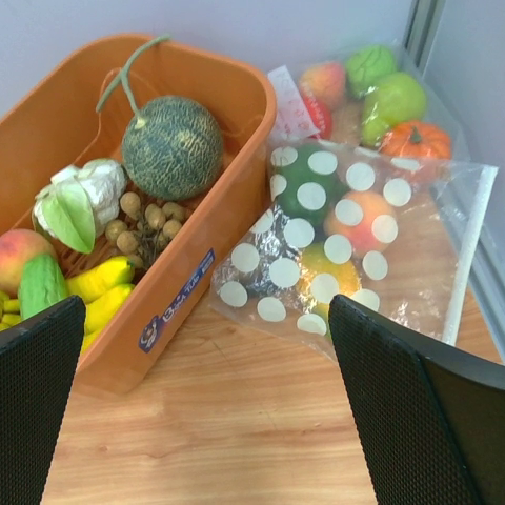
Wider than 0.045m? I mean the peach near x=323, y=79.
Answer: yep
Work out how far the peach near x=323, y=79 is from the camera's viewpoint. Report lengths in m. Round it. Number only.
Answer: 0.54
